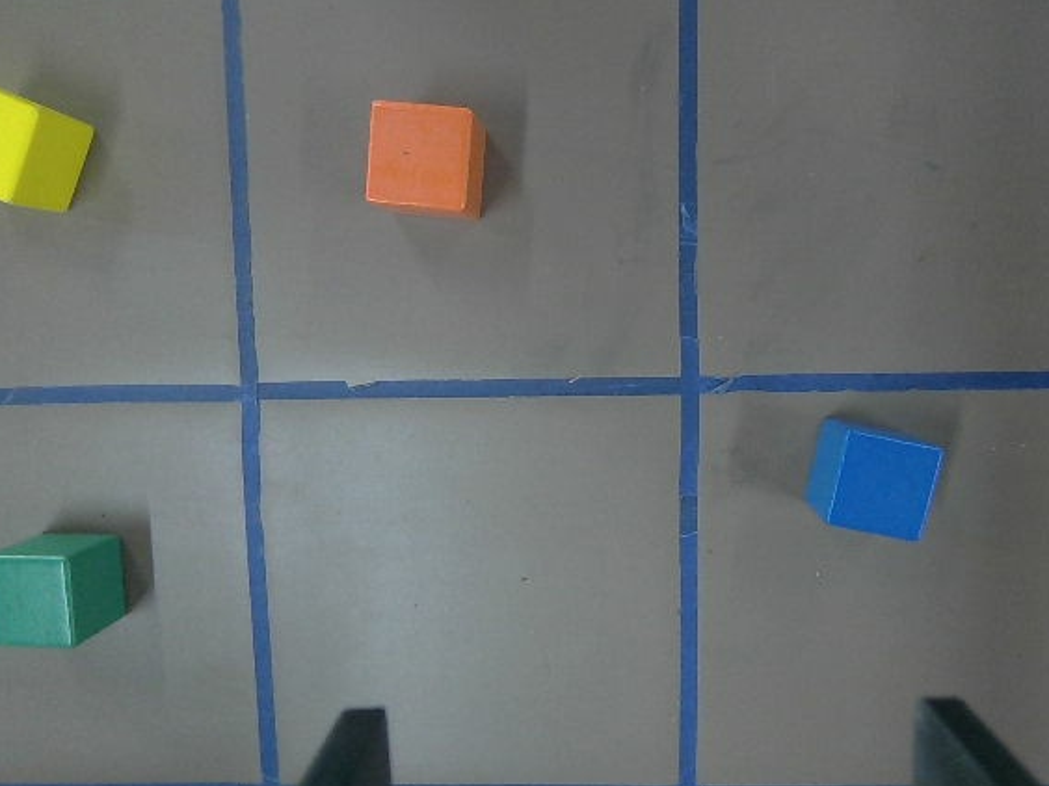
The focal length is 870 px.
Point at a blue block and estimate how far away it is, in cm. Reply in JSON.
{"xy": [873, 476], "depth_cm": 42.6}
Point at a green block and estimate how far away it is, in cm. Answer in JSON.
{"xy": [54, 586], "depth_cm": 44.8}
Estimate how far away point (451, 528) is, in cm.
49.0
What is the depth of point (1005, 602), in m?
0.484
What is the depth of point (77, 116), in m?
0.469
